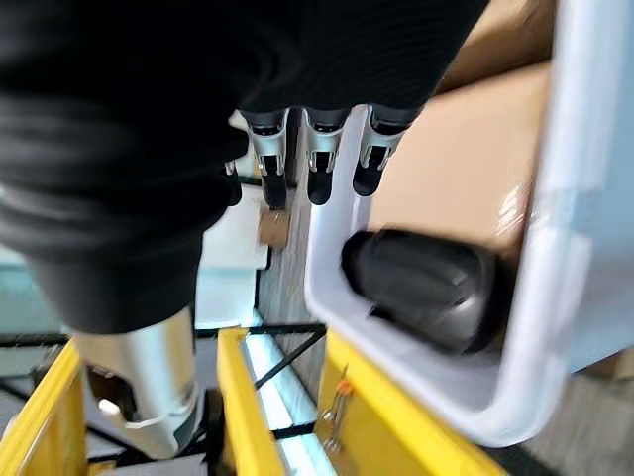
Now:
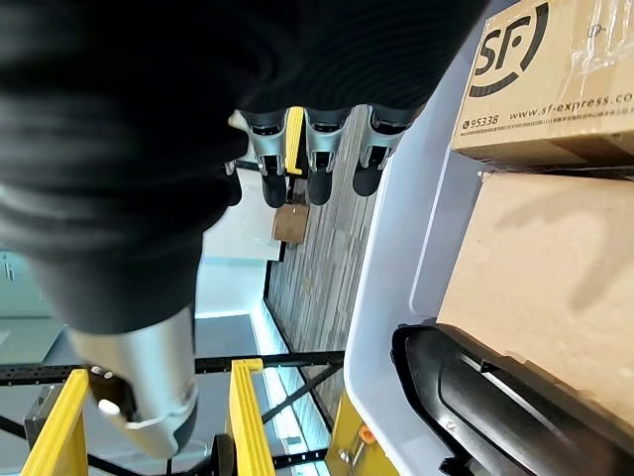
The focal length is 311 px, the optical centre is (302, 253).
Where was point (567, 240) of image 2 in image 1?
[435, 135]
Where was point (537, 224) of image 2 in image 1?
[418, 131]
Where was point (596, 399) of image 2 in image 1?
[463, 237]
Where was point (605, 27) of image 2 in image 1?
out of view
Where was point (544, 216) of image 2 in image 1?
[421, 123]
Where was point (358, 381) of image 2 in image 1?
[319, 294]
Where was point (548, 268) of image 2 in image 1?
[427, 159]
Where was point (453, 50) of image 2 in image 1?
on the gripper
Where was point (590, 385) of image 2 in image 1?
[458, 229]
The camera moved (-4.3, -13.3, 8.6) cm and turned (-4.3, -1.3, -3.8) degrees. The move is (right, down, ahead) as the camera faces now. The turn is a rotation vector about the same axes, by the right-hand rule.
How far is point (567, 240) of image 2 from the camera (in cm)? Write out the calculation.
In image 1: (435, 135)
Lens distortion: small
Corrected for the turn = (435, 135) rotated by (4.3, 1.3, 3.8) degrees = (456, 116)
Parallax in y = 116 - 240 = -124 px
Pixels from centre = 116 - 253 = -137 px
Depth = (focal length * move down - pixels from centre * move ahead) / parallax = (311 * (-13.3) - (-137) * 8.6) / (-124) = (-4136.3 - (-1178.2)) / (-124) = -2958.1 / (-124) = 23.9 cm
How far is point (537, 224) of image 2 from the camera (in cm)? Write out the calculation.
In image 1: (418, 131)
Lens distortion: small
Corrected for the turn = (418, 131) rotated by (4.3, 1.3, 3.8) degrees = (439, 111)
Parallax in y = 111 - 224 = -113 px
Pixels from centre = 111 - 253 = -142 px
Depth = (focal length * move down - pixels from centre * move ahead) / parallax = (311 * (-13.3) - (-142) * 8.6) / (-113) = (-4136.3 - (-1221.2)) / (-113) = -2915.1 / (-113) = 25.8 cm
